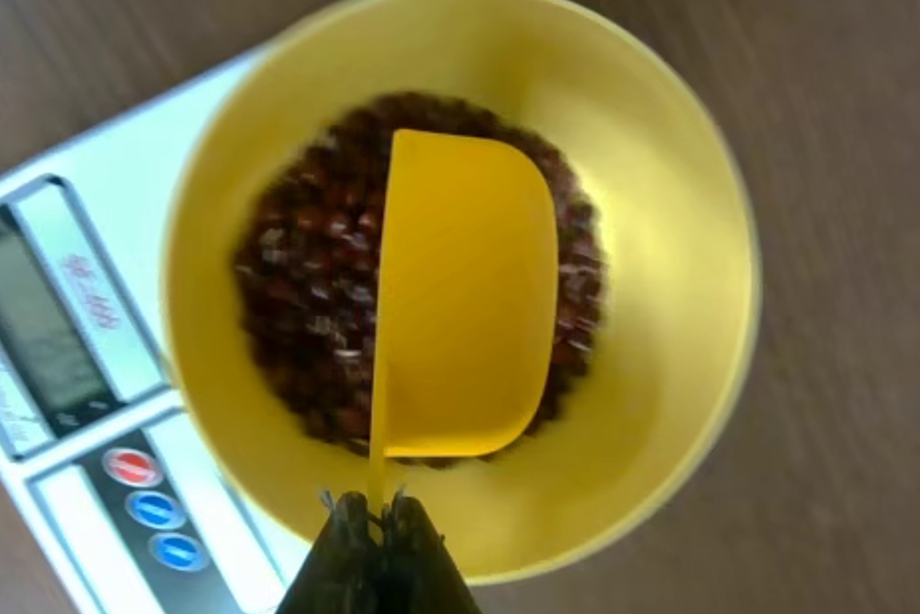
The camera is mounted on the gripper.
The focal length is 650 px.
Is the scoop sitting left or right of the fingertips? right
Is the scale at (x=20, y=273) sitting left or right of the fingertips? left
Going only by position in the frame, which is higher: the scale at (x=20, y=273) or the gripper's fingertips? the scale at (x=20, y=273)
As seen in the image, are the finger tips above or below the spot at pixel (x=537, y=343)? below
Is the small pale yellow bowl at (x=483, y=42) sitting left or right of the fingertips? right
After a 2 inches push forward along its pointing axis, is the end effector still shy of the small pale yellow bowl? yes
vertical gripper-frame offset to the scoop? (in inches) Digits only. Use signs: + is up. 1.0
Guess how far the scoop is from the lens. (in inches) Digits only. 4.0
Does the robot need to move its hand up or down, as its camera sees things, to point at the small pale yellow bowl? up
